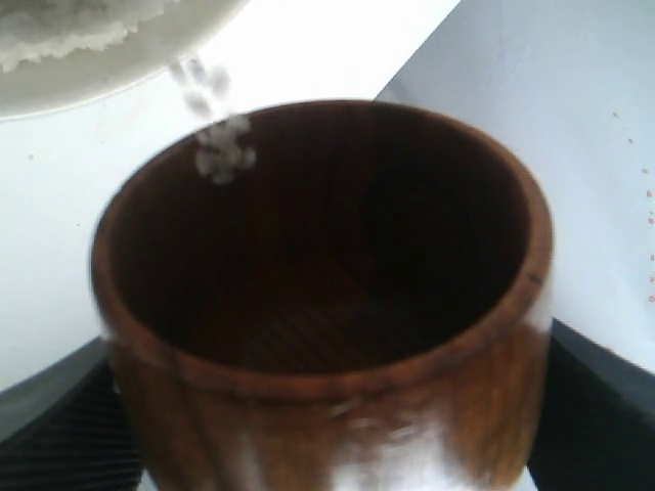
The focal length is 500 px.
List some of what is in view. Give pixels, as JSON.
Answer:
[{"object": "cup", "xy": [328, 235]}]

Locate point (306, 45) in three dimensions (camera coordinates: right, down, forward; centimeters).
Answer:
(-1.2, -10.7, 30.3)

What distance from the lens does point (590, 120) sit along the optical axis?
536 mm

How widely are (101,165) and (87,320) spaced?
248 millimetres

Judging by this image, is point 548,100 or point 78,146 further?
point 548,100

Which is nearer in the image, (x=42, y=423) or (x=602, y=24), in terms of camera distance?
(x=42, y=423)

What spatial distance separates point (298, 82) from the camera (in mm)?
337

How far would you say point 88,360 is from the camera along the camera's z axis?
0.09 metres

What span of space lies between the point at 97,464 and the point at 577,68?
0.58 meters

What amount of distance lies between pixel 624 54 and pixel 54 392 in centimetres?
59.0

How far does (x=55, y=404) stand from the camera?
0.249ft

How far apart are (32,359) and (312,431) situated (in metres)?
0.48

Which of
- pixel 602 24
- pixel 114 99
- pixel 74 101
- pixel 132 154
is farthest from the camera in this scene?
pixel 602 24

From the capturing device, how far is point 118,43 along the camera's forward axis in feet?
0.45

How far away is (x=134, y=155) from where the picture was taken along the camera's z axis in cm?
28.5

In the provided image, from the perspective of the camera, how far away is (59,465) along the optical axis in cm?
7.5

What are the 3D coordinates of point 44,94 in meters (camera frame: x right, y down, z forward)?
(-0.072, -0.033, 0.130)

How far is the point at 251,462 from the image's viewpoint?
0.213 feet
